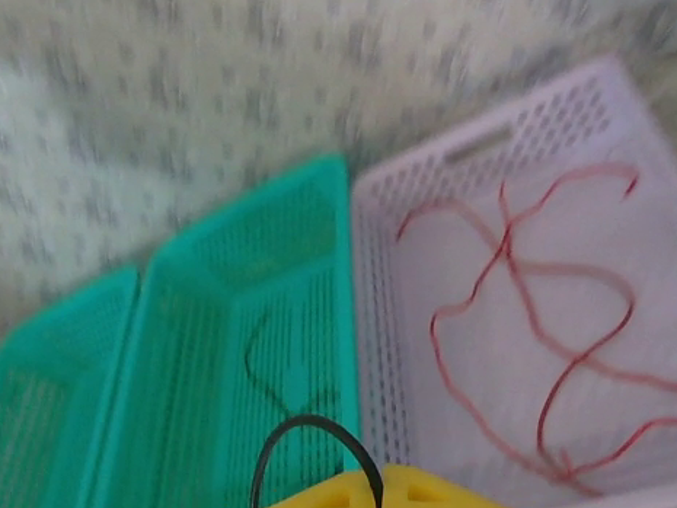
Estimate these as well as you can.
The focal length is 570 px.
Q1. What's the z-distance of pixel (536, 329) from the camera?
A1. Roughly 440 millimetres

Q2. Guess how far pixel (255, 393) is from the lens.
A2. Roughly 583 millimetres

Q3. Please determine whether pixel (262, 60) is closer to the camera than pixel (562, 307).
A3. No

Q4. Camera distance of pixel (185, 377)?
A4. Roughly 589 millimetres

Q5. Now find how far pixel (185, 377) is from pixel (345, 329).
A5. Roughly 246 millimetres

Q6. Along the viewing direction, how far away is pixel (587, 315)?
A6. Roughly 422 millimetres

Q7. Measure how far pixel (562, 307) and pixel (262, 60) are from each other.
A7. Roughly 336 millimetres

